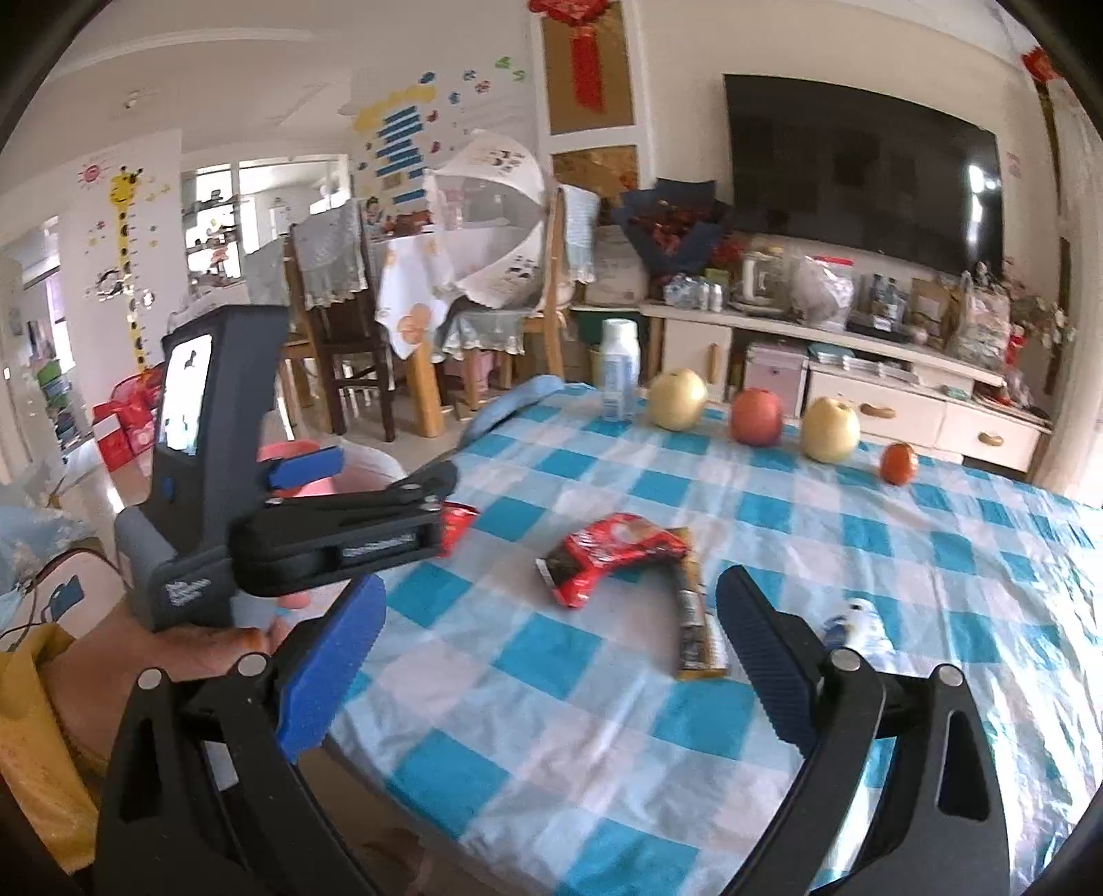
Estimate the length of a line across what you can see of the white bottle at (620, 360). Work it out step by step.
Physical span ≈ 13.8 cm
Edges: (620, 318), (620, 421)
Span in pixels = 421 − 318 = 103 px
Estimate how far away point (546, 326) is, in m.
1.53
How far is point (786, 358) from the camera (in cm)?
125.8
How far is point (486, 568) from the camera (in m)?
0.33
